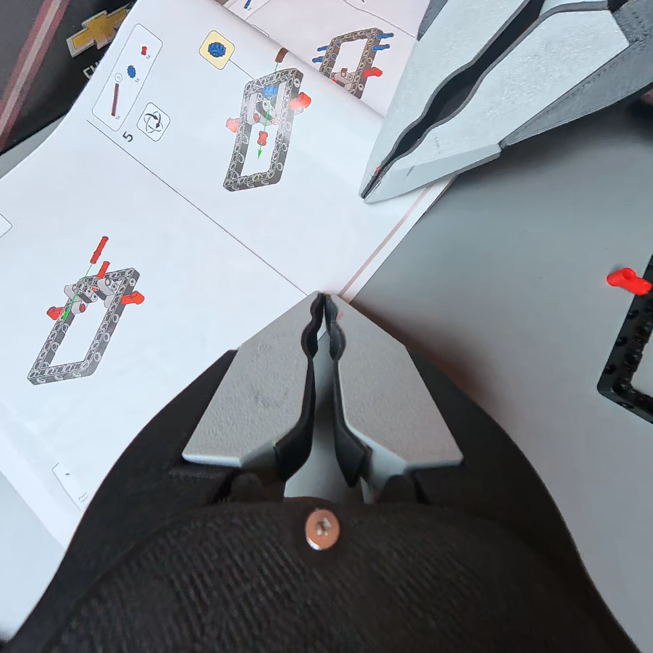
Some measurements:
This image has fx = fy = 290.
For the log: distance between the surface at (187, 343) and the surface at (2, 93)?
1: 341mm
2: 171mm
2
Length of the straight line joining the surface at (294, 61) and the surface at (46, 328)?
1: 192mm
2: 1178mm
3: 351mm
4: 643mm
1
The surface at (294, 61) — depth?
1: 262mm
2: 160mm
2
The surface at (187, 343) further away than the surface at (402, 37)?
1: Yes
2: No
2
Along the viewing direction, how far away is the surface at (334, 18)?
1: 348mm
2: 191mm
2
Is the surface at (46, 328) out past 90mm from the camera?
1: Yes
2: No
1
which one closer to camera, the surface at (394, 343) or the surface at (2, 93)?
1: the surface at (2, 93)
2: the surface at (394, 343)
2
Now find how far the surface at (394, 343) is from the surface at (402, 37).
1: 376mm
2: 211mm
2
